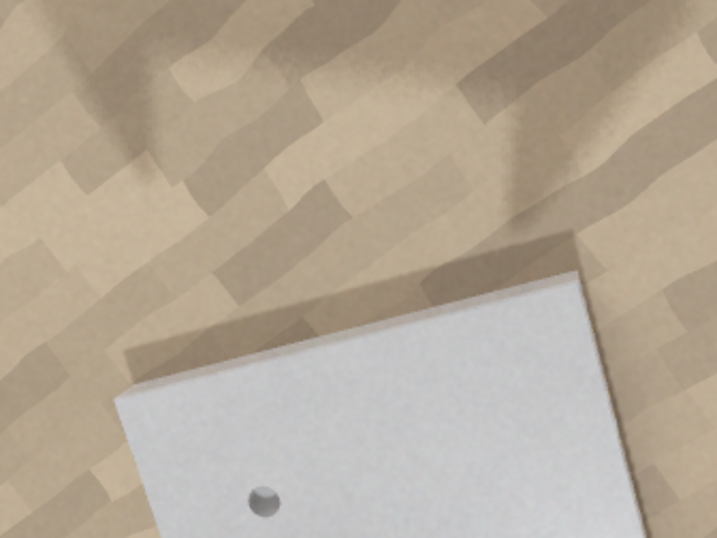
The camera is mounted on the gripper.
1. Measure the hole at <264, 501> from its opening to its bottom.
0.4 cm
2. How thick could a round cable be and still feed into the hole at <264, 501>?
0.7 cm
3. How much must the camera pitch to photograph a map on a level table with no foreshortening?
14°
